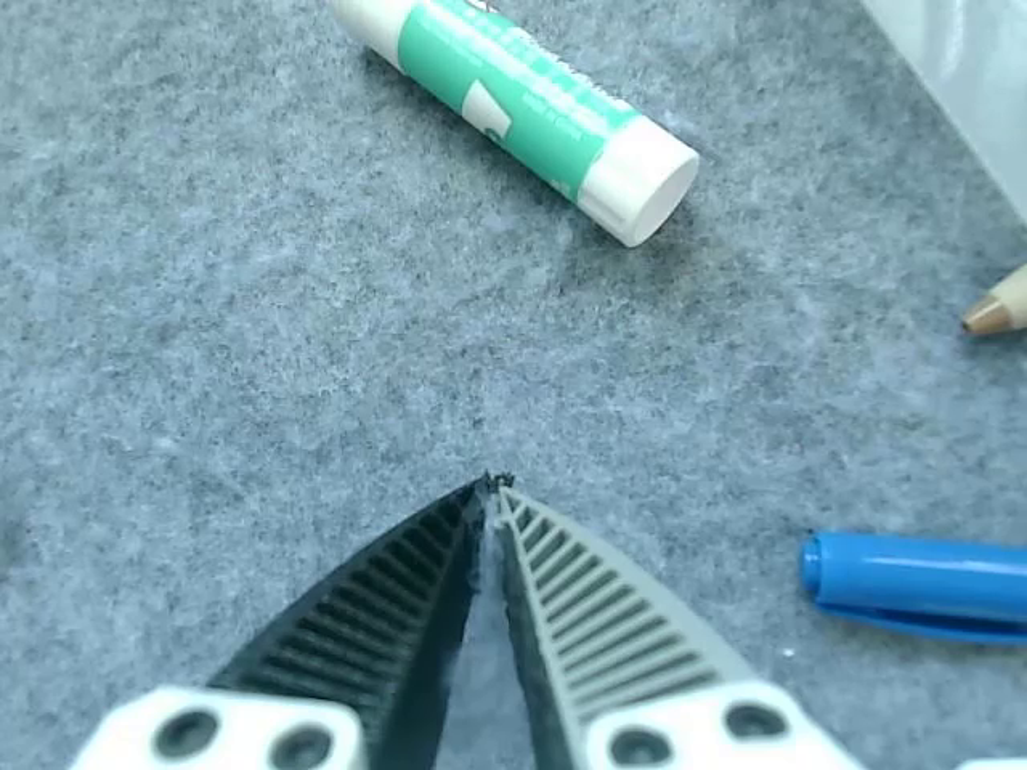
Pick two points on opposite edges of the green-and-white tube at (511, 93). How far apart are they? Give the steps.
Actual size ≈ 1.8 cm
Opposite edges: (483, 131), (545, 51)
Size in the image = √((545 - 483)² + (131 - 51)²) = 101 px
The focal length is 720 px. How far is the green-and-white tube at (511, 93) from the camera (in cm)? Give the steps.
Distance = focal length × actual size / size in the image = 720 × 1.8 / 101 = 12.8 cm
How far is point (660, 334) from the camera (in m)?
0.137
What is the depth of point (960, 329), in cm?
12.5
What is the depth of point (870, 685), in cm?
12.3
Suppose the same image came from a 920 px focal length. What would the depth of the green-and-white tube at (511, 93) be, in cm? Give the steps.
Distance = focal length × actual size / size in the image = 920 × 1.8 / 101 = 16.4 cm
